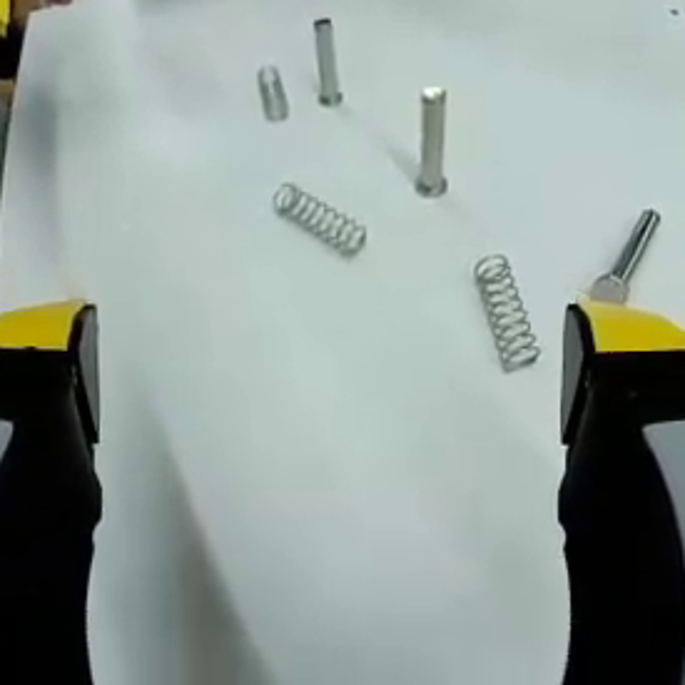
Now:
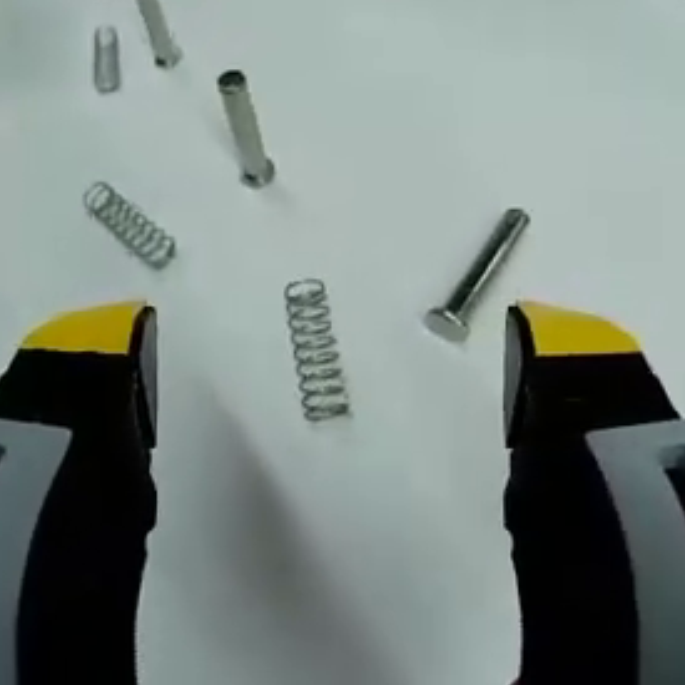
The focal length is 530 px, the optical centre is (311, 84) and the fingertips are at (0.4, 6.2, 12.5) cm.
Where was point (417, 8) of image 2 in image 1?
[542, 72]
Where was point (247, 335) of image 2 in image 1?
[439, 305]
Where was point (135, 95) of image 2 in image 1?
[303, 125]
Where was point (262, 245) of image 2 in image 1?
[442, 239]
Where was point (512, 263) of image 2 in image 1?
[649, 250]
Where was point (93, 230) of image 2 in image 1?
[280, 227]
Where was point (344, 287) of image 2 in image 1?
[520, 268]
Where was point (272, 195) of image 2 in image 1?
[446, 204]
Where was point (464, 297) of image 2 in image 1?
[623, 269]
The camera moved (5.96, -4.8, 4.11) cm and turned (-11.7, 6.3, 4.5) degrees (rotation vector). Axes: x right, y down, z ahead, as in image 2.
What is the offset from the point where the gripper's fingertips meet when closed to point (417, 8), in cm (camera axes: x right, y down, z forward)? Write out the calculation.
Match in image 1: (542, 72)
Lens distortion: too large to triangulate
Depth by eye ≈ 33.0 cm
Right of the camera = (x − centre x) × depth / focal length = (417 − 311) × 33.0 / 530 = 6.6 cm
Down from the camera = (y − centre y) × depth / focal length = (8 − 84) × 33.0 / 530 = -4.7 cm
Offset = (right, down, depth) − fingertips = (6.6, -4.7, 33.0) − (0.4, 6.2, 12.5) = (6.2, -10.9, 20.5) cm
Would closing now pinch that exact spot? no
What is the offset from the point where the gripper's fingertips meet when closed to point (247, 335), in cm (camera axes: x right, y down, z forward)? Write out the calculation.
Match in image 1: (439, 305)
Lens distortion: significant, but it mostly cancels in the depth
Without the rotation = (439, 305) rotated by (11.7, -6.3, -4.5) degrees = (384, 176)
Disparity in y = 176 − 335 = -159 px
Pixels from centre = 176 − 84 = 92 px
Depth = (focal length × move down − pixels from centre × move ahead) / disparity = (530 × (-4.8) − 92 × 4.11) / (-159) = (-2544 − 378.12) / (-159) = -2922.12 / (-159) = 18.4 cm
Right of the camera ≈ -2.4 cm
Down from the camera ≈ 9.5 cm
Offset = (right, down, depth) − fingertips = (-2.4, 9.5, 18.4) − (0.4, 6.2, 12.5) = (-2.8, 3.3, 5.9) cm
Would closing now pinch that exact spot? no
